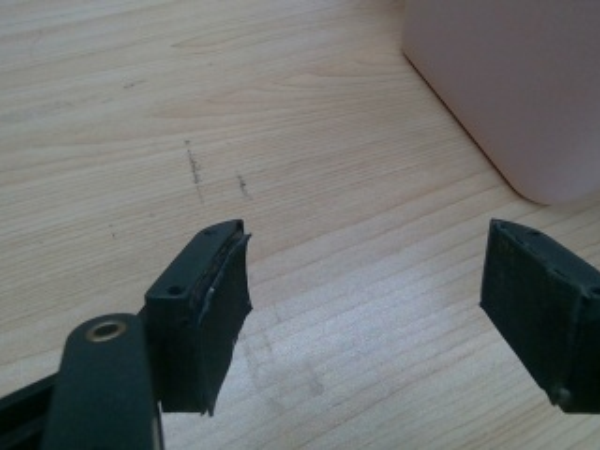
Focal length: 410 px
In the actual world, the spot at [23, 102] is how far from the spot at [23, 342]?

about 14.2cm

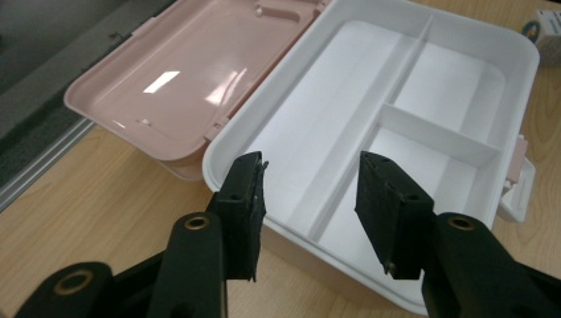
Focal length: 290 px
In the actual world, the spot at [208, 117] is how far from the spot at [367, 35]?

about 15.8cm

